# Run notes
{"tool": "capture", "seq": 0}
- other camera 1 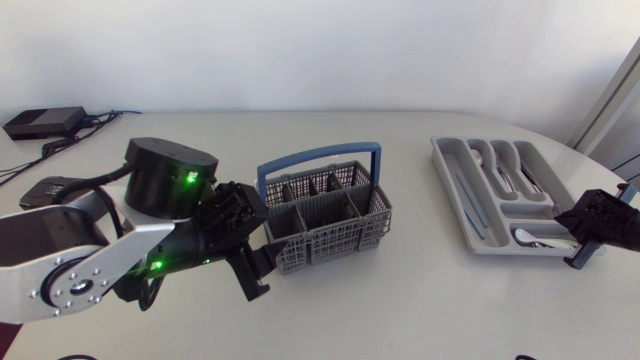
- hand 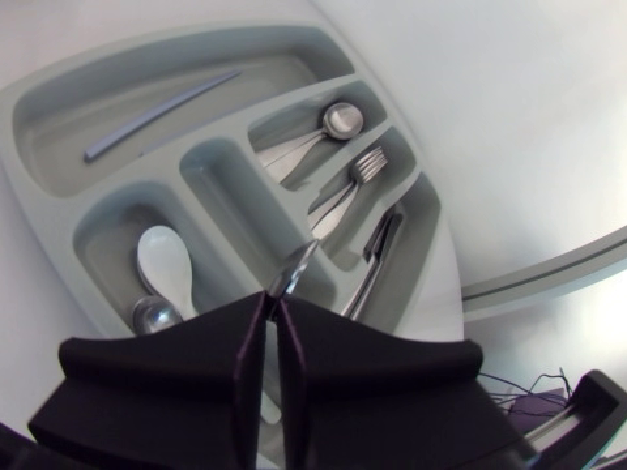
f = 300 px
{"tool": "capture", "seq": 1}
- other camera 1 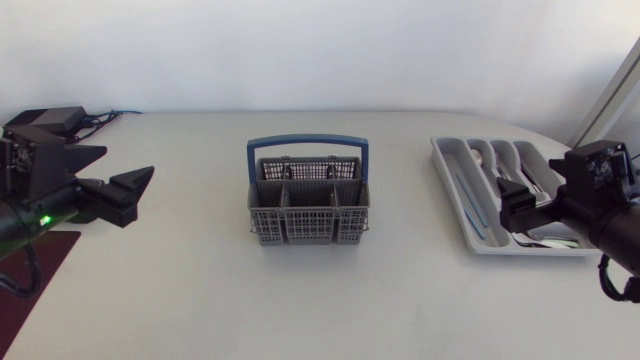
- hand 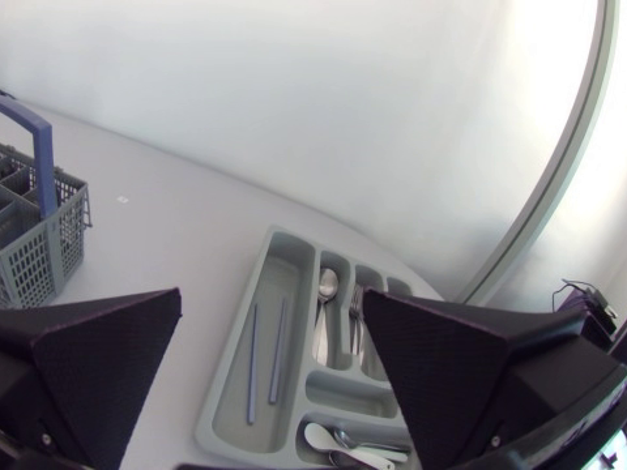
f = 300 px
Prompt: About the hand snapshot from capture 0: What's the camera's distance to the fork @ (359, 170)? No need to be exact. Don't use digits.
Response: thirty-one centimetres

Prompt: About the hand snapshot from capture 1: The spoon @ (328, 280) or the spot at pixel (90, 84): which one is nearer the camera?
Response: the spoon @ (328, 280)

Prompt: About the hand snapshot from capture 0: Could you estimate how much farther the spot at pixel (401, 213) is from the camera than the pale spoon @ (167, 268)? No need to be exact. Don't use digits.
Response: twenty-two centimetres

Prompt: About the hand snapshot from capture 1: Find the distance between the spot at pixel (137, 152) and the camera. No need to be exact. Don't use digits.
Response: sixty-one centimetres

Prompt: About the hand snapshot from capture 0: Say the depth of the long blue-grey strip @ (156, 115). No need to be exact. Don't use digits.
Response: seventeen centimetres

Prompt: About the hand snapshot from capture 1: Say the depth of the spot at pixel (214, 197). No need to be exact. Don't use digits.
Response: fifty-nine centimetres

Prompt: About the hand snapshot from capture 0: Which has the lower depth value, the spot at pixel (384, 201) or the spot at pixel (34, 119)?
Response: the spot at pixel (34, 119)

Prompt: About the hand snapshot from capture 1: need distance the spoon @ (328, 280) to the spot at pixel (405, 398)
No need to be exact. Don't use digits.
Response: forty centimetres

